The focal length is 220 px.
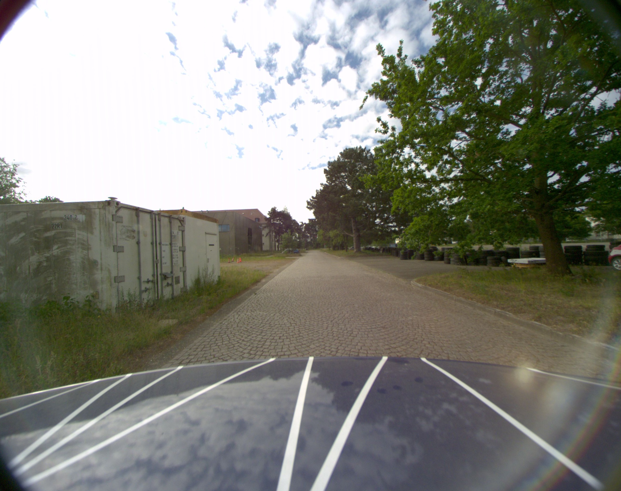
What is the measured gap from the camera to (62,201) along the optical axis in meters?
78.6

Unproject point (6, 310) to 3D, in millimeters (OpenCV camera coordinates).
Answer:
(-6176, 1263, 4416)

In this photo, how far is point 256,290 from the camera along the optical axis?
8558 mm

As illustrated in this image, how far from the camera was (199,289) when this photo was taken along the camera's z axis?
297 inches

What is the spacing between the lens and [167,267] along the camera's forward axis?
6150 mm

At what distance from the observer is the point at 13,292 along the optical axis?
4.45 meters

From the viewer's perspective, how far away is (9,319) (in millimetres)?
3960

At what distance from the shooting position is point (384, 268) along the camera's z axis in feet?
49.9

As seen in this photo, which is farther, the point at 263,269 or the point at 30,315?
the point at 263,269

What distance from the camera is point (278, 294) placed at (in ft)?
25.6

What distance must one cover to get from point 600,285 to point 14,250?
14034 millimetres

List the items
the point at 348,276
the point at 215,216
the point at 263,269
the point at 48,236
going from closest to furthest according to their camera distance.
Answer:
the point at 48,236
the point at 348,276
the point at 263,269
the point at 215,216

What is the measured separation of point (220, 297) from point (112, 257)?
2.90 meters

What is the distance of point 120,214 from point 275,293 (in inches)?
192

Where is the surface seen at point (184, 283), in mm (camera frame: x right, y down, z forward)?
(-4001, 1110, 6835)

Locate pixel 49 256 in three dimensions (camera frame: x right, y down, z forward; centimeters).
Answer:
(-534, 17, 445)

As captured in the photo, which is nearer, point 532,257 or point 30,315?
point 30,315

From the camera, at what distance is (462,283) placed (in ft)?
24.8

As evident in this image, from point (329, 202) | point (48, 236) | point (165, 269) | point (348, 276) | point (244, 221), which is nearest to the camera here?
point (48, 236)

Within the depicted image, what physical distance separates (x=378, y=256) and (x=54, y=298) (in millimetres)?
28161

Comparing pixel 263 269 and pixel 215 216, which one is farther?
pixel 215 216

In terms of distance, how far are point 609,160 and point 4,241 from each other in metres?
13.4

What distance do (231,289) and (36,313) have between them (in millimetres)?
4222
